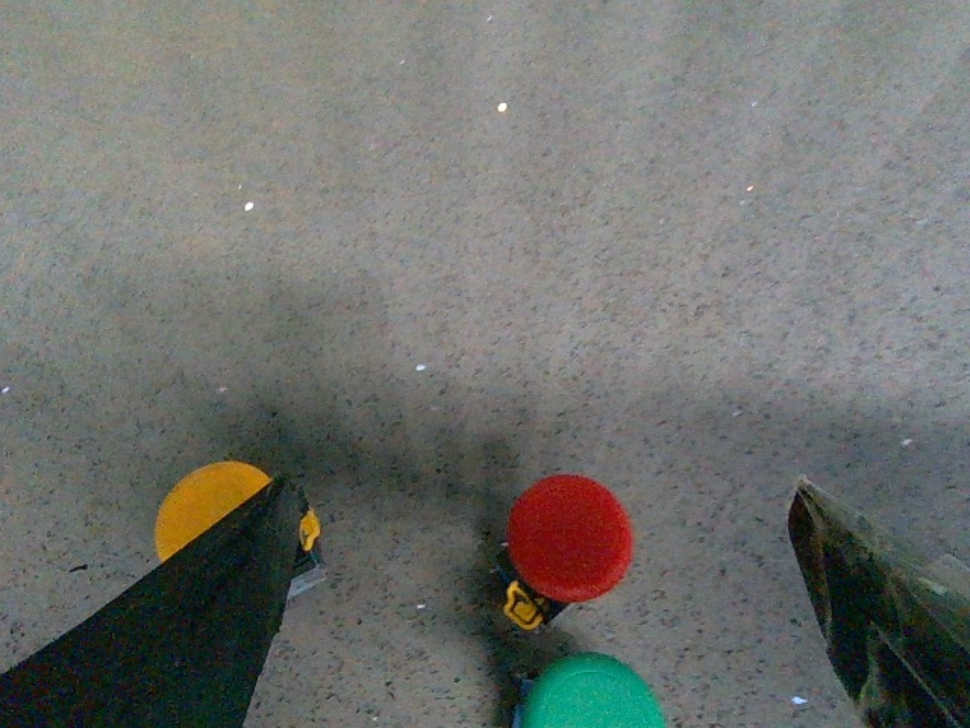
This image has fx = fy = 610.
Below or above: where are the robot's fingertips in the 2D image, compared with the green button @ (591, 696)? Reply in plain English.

The robot's fingertips appear above the green button @ (591, 696) in the 2D image.

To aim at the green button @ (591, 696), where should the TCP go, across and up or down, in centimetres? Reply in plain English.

I'd say 1.8 cm to the right and 7.5 cm down.

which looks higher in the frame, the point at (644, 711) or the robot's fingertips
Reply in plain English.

In the frame, the robot's fingertips appear higher than the point at (644, 711).

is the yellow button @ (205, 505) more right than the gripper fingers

no

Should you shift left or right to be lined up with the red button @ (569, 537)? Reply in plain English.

Right.

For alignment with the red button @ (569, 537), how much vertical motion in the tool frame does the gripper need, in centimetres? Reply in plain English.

Looks like 5.7 cm down.

